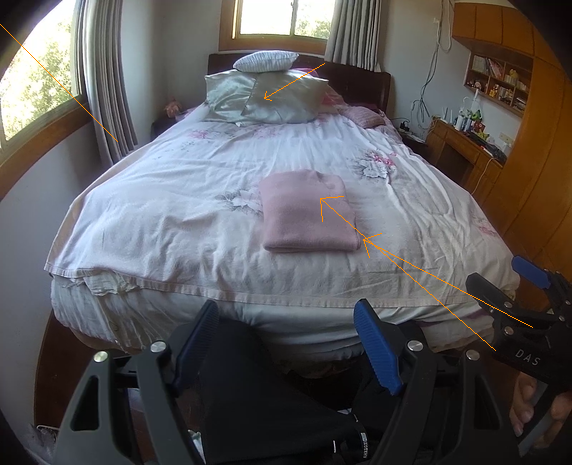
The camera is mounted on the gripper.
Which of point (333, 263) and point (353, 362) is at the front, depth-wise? Point (333, 263)
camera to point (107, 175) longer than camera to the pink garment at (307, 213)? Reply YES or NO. YES
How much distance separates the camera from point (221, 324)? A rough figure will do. 43 cm
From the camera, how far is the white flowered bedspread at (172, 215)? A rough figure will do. 49 cm
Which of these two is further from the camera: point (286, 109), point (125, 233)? Point (286, 109)
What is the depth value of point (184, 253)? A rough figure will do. 45 cm
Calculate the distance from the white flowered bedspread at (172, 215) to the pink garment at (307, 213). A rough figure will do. 33 cm
